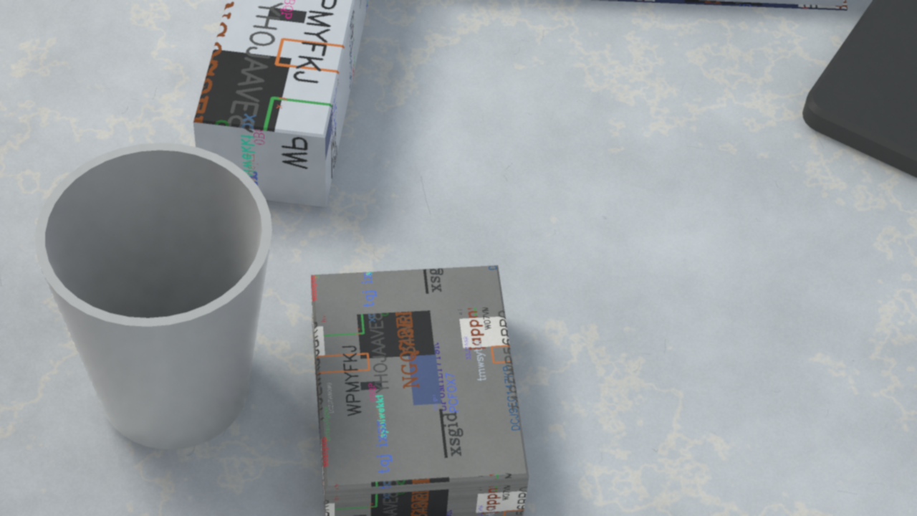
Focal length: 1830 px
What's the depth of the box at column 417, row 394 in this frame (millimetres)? Depth: 579 mm.
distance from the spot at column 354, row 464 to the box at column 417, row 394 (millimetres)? Best guess: 32 mm.
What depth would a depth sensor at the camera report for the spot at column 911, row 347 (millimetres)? About 635 mm from the camera.
